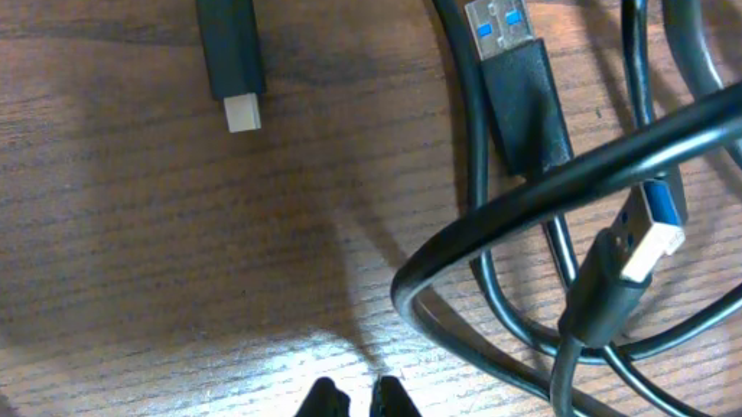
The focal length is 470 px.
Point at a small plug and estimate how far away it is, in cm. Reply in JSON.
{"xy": [227, 20], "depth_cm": 9.4}
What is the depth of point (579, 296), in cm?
8.6
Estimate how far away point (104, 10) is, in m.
0.093
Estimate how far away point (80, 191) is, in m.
0.098
